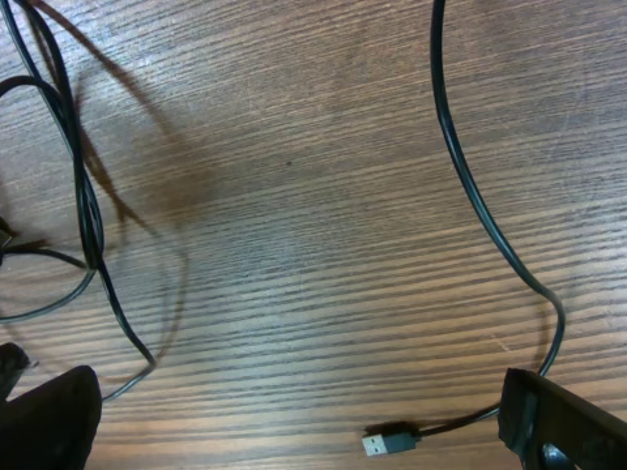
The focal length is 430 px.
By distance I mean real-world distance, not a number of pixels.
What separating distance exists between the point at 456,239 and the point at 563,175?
49 mm

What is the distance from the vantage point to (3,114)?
7.34 inches

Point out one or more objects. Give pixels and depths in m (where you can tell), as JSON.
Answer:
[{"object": "silver-tipped plug", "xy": [385, 445], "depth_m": 0.251}, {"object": "separate cord", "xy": [481, 210]}]

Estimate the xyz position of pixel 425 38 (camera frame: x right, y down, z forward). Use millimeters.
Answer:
(40, -71, 152)

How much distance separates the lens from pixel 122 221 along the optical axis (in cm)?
20.6

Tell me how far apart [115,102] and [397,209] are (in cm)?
12.9

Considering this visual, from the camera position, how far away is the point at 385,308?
8.33 inches

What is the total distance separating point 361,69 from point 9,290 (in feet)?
0.748

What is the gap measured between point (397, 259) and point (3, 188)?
0.643ft

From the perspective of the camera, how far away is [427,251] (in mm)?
193

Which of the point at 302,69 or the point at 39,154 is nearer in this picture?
the point at 302,69

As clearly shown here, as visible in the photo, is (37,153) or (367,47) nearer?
(367,47)

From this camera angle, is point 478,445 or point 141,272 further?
point 478,445

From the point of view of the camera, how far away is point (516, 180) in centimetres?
17.3

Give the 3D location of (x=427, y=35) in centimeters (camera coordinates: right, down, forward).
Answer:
(4.1, -7.2, 15.2)

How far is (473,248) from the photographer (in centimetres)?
19.0

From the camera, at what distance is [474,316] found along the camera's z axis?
8.15 inches

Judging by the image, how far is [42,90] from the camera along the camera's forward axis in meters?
0.177
